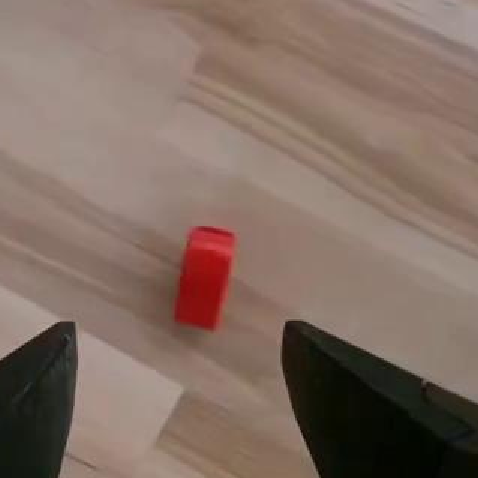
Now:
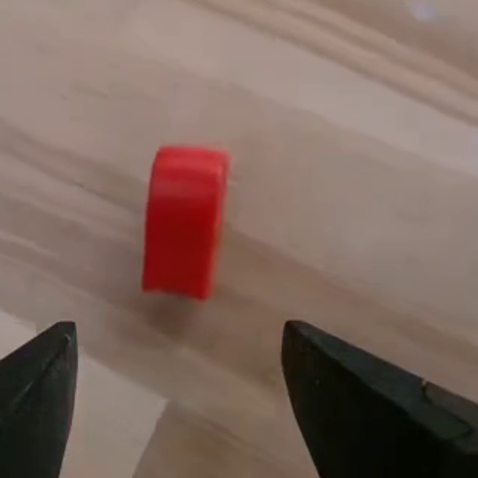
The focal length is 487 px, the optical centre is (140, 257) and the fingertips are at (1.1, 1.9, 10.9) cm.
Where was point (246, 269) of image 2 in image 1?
[247, 306]
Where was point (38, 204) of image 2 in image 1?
[94, 250]
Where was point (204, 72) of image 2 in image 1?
[222, 169]
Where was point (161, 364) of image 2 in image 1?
[180, 363]
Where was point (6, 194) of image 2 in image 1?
[70, 240]
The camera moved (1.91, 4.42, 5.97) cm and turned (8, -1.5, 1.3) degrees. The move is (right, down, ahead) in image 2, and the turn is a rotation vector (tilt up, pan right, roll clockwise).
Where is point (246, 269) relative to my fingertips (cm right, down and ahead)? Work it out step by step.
Same point in image 1: (247, 306)
Lens distortion: small
With the camera's turn undone = (247, 306) rotated by (-8, 1.5, -1.3) degrees = (265, 374)
Disparity in y = 374 - 269 = 105 px
Pixels from centre = 374 - 257 = 117 px
Depth = (focal length × move down - pixels from centre × move ahead) / disparity = (487 × 4.42 - 117 × 5.97) / 105 = (2152.54 - 698.49) / 105 = 1454.05 / 105 = 13.8 cm
Right of the camera = (x - centre x) × depth / focal length = (246 - 140) × 13.8 / 487 = 3.0 cm
Down from the camera = (y - centre y) × depth / focal length = (269 - 257) × 13.8 / 487 = 0.3 cm
From the fingertips = (right, down, depth) - fingertips = (3.0, 0.3, 13.8) - (1.1, 1.9, 10.9) = (1.9, -1.6, 2.9) cm
Would the fingertips close on that exact spot? no
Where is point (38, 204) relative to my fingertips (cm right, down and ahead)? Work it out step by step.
Same point in image 1: (94, 250)
Lens distortion: small
With the camera's turn undone = (94, 250) rotated by (-8, 1.5, -1.3) degrees = (107, 319)
Disparity in y = 319 - 204 = 115 px
Pixels from centre = 319 - 257 = 62 px
Depth = (focal length × move down - pixels from centre × move ahead) / disparity = (487 × 4.42 - 62 × 5.97) / 115 = (2152.54 - 370.14) / 115 = 1782.4 / 115 = 15.5 cm
Right of the camera = (x - centre x) × depth / focal length = (38 - 140) × 15.5 / 487 = -3.2 cm
Down from the camera = (y - centre y) × depth / focal length = (204 - 257) × 15.5 / 487 = -1.7 cm
From the fingertips = (right, down, depth) - fingertips = (-3.2, -1.7, 15.5) - (1.1, 1.9, 10.9) = (-4.3, -3.6, 4.6) cm
Would the fingertips close on that exact spot? no
